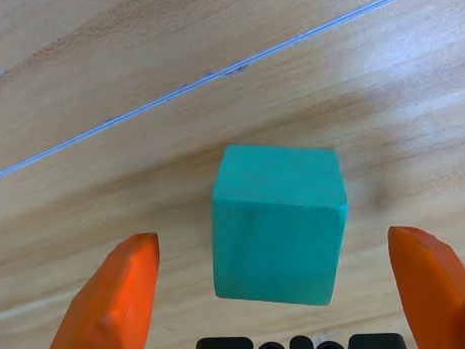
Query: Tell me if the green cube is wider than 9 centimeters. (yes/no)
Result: No
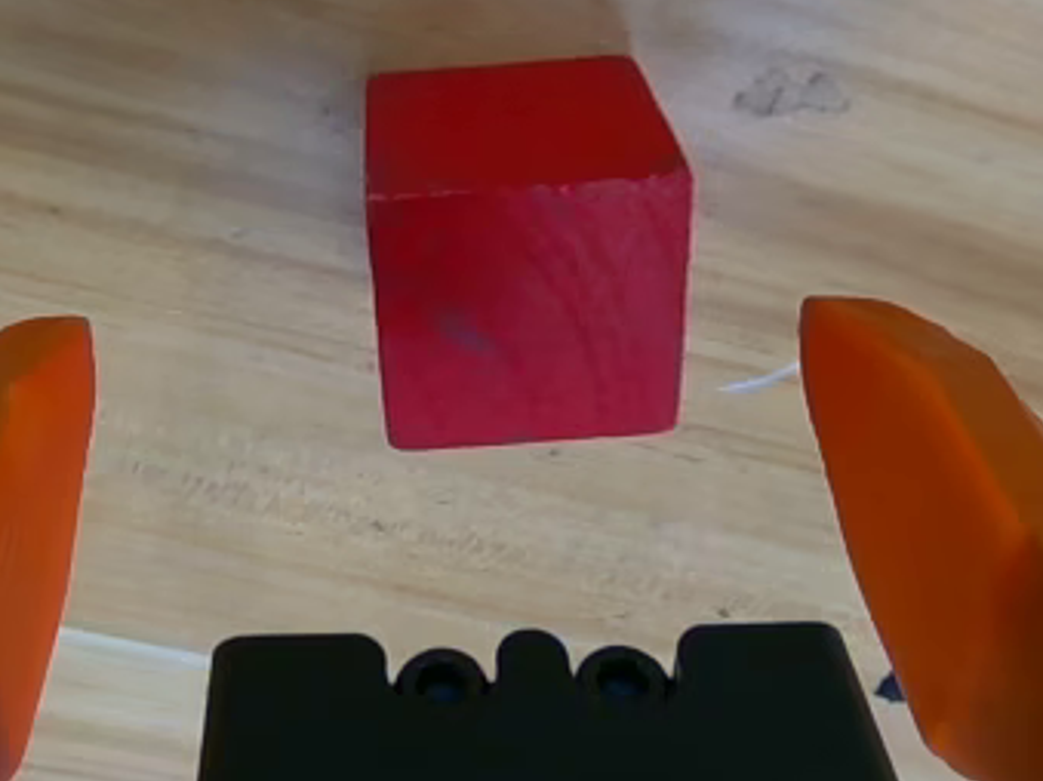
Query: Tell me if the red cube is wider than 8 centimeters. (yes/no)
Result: No
